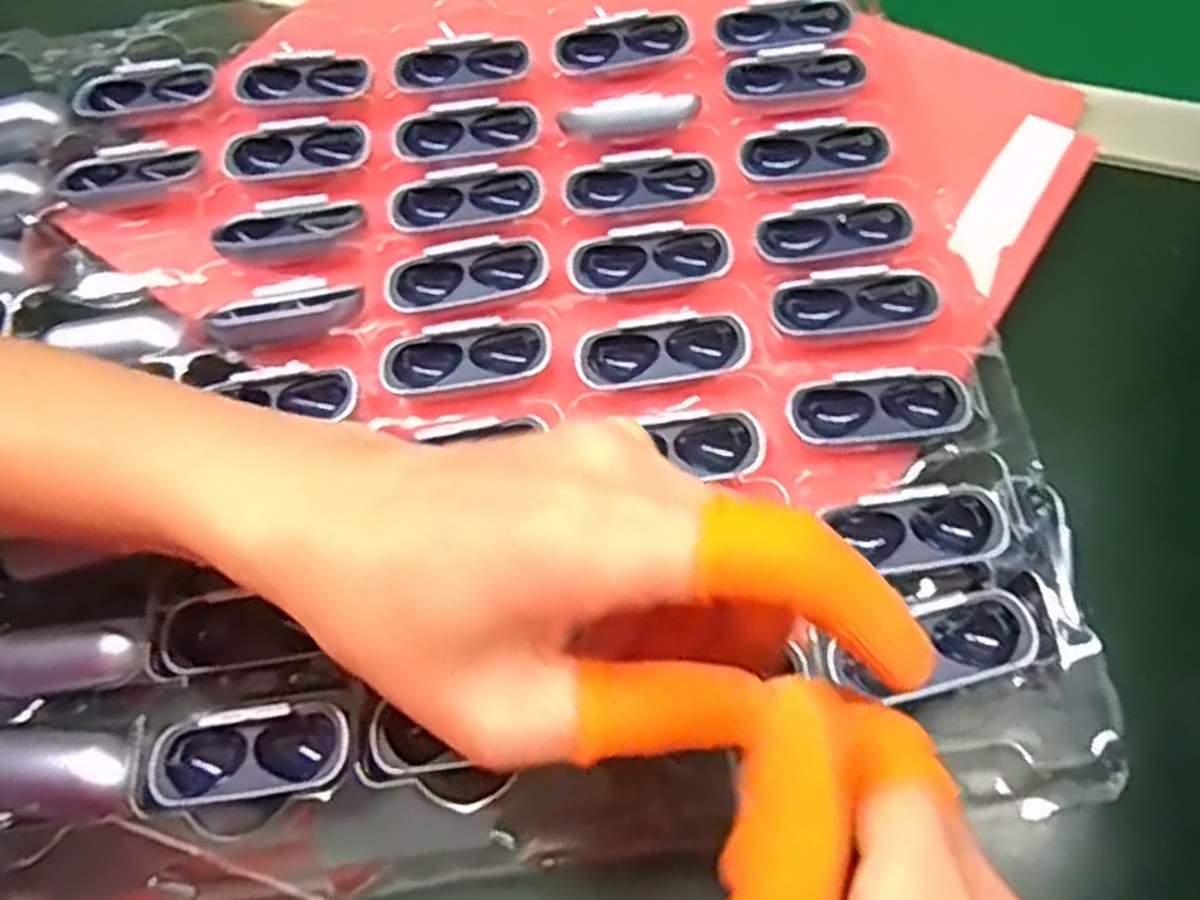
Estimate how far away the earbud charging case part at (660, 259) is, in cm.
36.3
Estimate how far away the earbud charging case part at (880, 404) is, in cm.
32.5
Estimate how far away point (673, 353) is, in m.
0.34
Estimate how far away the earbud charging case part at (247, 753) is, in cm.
29.4
